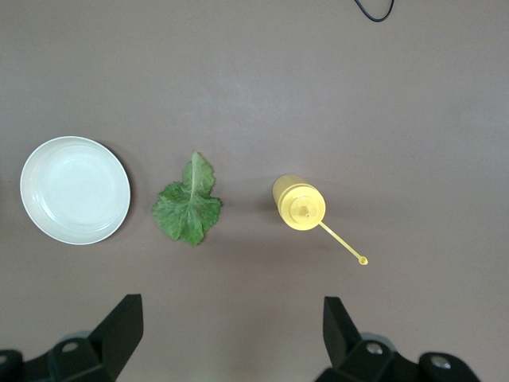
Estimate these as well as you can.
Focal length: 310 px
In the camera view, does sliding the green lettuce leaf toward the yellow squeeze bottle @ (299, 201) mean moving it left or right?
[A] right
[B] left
[A] right
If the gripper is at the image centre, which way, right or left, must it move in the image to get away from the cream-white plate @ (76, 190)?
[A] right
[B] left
[A] right
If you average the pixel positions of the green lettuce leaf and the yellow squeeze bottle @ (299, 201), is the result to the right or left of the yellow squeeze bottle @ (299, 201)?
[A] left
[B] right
[A] left
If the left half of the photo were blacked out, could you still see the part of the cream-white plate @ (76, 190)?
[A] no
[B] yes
[A] no
